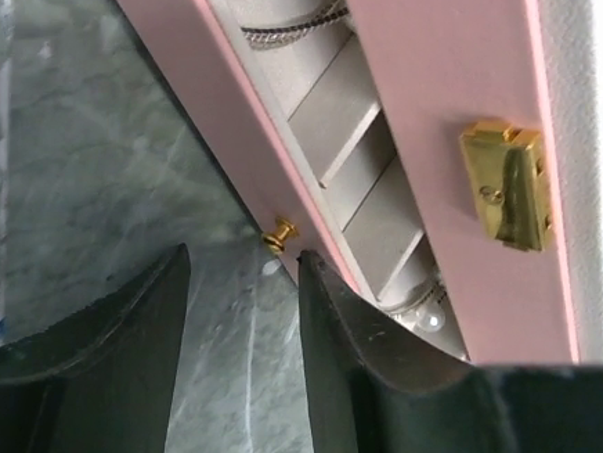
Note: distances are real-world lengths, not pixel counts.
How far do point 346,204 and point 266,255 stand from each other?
31 mm

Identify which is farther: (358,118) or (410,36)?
(358,118)

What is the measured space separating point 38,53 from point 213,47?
0.126ft

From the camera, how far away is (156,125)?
5.33 inches

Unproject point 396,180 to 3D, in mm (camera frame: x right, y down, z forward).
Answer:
(32, -16, 186)

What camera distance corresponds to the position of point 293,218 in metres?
0.15

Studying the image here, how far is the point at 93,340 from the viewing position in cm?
8.3

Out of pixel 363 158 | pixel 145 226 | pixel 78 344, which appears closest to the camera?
pixel 78 344

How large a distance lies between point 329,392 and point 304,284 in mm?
49

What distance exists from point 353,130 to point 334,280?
0.149ft

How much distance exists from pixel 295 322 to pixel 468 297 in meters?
0.06

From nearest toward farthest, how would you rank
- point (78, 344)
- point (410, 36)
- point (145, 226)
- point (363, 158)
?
point (78, 344) → point (410, 36) → point (145, 226) → point (363, 158)

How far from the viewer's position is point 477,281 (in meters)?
0.16

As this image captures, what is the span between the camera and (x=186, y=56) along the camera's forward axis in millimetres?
116

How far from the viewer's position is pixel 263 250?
17.5cm

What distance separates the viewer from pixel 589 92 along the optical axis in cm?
9.9

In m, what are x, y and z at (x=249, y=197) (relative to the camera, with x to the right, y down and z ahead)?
(-0.015, -0.008, 0.151)

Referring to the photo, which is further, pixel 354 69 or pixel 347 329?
pixel 354 69

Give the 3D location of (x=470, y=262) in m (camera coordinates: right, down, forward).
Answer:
(0.047, 0.010, 0.156)

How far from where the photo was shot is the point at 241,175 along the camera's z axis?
5.68 inches

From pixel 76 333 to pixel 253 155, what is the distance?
64 millimetres

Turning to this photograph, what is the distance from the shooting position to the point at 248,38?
137 mm
